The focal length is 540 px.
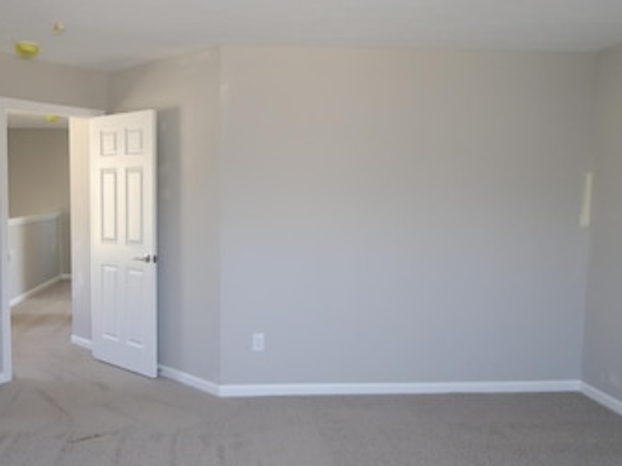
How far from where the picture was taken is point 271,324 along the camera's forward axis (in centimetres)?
382

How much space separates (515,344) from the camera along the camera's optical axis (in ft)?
13.5

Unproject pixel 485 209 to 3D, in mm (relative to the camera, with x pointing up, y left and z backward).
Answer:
(166, -1222, -3981)

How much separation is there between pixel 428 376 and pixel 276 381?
1.11 meters

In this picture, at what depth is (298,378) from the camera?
3878 mm

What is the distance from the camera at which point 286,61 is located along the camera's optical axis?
3.66m

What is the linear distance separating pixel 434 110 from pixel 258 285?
1739 mm

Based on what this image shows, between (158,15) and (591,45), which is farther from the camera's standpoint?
(591,45)

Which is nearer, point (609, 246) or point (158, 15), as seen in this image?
point (158, 15)

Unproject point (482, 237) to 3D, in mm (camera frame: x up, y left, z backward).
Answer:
(-31, -1200, -3995)

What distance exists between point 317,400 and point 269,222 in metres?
1.28

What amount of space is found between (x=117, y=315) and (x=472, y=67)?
328 centimetres

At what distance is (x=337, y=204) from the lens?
12.5ft

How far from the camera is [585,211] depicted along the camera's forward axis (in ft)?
13.4

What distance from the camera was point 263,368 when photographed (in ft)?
12.6

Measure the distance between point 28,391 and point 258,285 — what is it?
1827 mm

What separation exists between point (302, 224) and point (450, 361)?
148 cm

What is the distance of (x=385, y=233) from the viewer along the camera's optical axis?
3.88m

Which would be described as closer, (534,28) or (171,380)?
(534,28)

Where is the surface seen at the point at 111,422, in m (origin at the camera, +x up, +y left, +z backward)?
(-1.18, 1.25, -3.27)

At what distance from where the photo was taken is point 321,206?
3.80m
